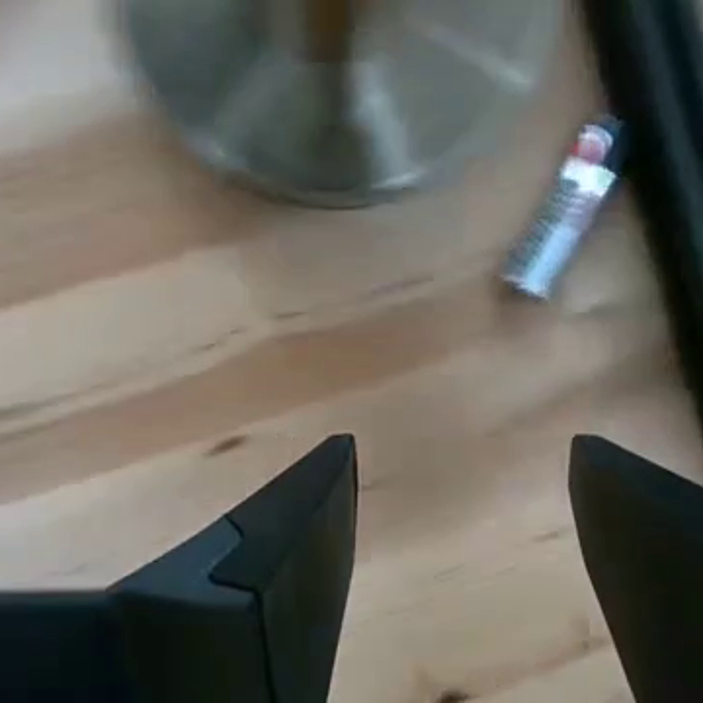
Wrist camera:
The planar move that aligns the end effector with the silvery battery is 3.4 cm right and 4.0 cm up.
